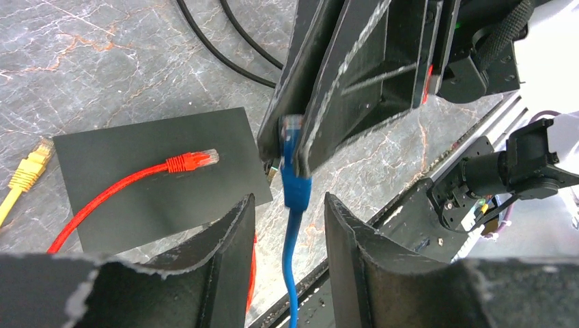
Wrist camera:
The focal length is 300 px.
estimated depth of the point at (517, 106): 61.6 centimeters
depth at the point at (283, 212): 32.2 centimeters
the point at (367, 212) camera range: 37.6 centimeters
